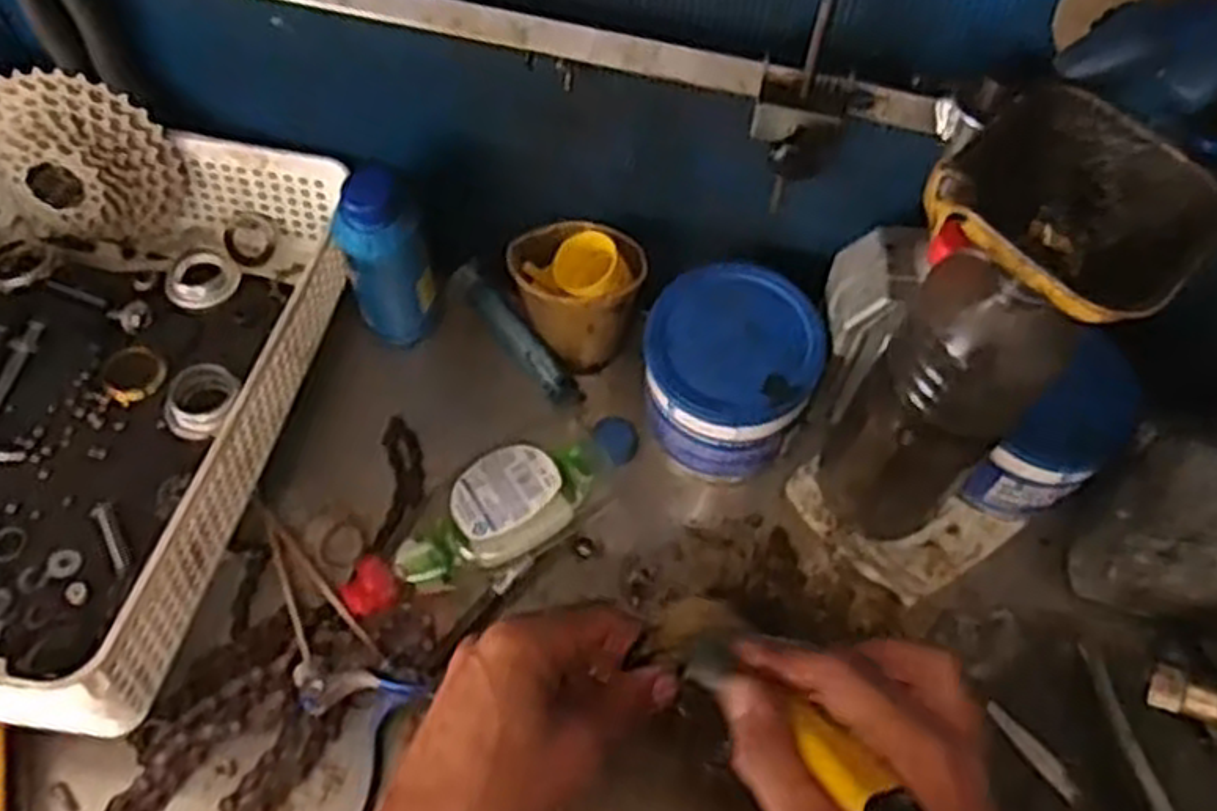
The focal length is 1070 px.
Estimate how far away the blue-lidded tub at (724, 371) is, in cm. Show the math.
Edge pixels: (733, 262), (733, 480)
Physical size ~ 13.4 cm
Apparent size = 480 - 262 = 218 px
Distance = focal length * physical size / apparent size = 1070 * 13.4 / 218 = 65.8 cm
